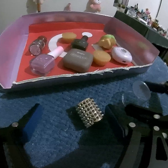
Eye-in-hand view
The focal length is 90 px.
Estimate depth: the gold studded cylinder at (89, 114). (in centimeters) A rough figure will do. 10 centimeters
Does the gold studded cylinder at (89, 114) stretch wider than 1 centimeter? yes
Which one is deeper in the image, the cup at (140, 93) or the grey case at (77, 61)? the grey case
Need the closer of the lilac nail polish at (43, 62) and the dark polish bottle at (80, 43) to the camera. the lilac nail polish
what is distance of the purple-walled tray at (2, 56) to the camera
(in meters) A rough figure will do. 0.12 meters
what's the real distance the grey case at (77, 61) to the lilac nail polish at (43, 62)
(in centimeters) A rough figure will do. 6 centimeters
